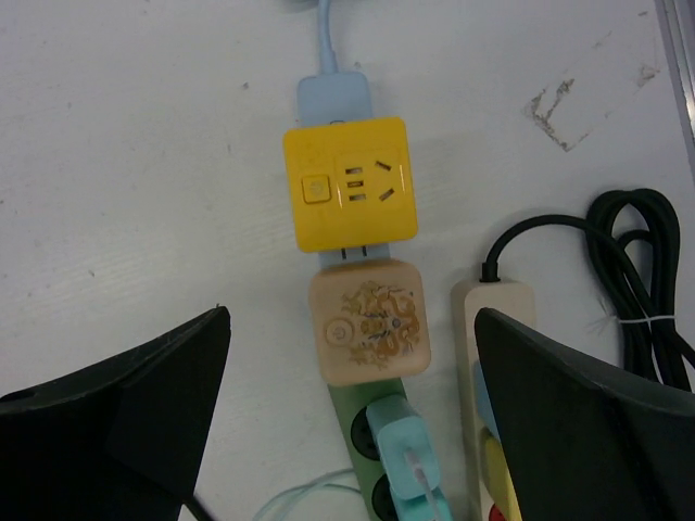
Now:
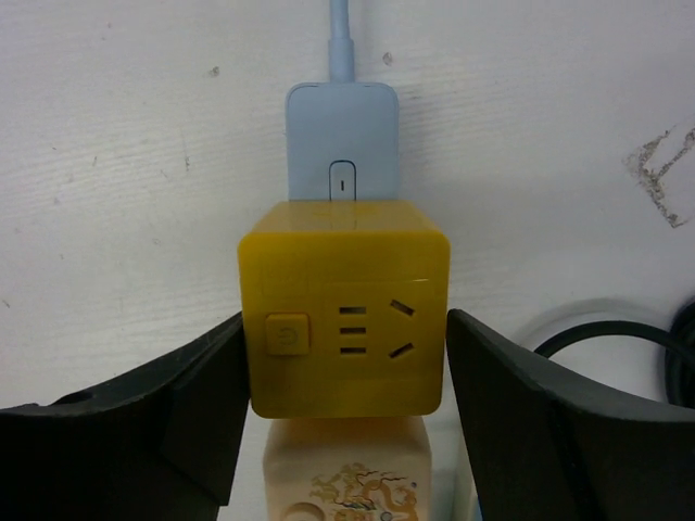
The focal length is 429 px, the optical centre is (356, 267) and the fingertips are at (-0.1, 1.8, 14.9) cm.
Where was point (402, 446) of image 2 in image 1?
[398, 265]
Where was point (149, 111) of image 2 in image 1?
[199, 115]
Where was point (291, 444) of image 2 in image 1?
[325, 272]
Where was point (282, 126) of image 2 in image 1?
[294, 114]
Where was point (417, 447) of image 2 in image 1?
[408, 265]
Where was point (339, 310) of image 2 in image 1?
[345, 171]
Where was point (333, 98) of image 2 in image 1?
[326, 83]
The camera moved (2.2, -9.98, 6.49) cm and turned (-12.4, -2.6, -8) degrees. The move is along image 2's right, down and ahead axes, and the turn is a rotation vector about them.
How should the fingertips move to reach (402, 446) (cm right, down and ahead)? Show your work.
Same point in image 1: (398, 265)
Lens distortion: small
With the camera's turn undone = (398, 265) rotated by (12.4, 2.6, 8) degrees = (425, 178)
Parallax in y = 178 − 446 = -268 px
Pixels from centre = 178 − 267 = -89 px
Depth = (focal length × move down − pixels from centre × move ahead) ÷ parallax = (429 × (-9.98) − (-89) × 6.49) ÷ (-268) = (-4281.42 − (-577.61)) ÷ (-268) = -3703.81 ÷ (-268) = 13.8 cm
Right of the camera = (x − centre x) × depth ÷ focal length = (402 − 356) × 13.8 ÷ 429 = 1.5 cm
Down from the camera = (y − centre y) × depth ÷ focal length = (446 − 267) × 13.8 ÷ 429 = 5.8 cm
From the fingertips = (right, down, depth) − fingertips = (1.5, 5.8, 13.8) − (-0.1, 1.8, 14.9) = (1.6, 4.0, -1.1) cm
Between the fingers? maybe
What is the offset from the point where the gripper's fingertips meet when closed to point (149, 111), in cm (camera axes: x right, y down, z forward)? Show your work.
Same point in image 1: (199, 115)
Lens distortion: small
With the camera's turn undone = (199, 115) rotated by (12.4, 2.6, 8) degrees = (236, -19)
Parallax in y = -19 − 111 = -130 px
Pixels from centre = -19 − 267 = -286 px
Depth = (focal length × move down − pixels from centre × move ahead) ÷ parallax = (429 × (-9.98) − (-286) × 6.49) ÷ (-130) = (-4281.42 − (-1856.14)) ÷ (-130) = -2425.28 ÷ (-130) = 18.7 cm
Right of the camera ≈ -9.1 cm
Down from the camera ≈ -6.9 cm
From the fingertips = (right, down, depth) − fingertips = (-9.1, -6.9, 18.7) − (-0.1, 1.8, 14.9) = (-9.0, -8.7, 3.8) cm
Between the fingers? no
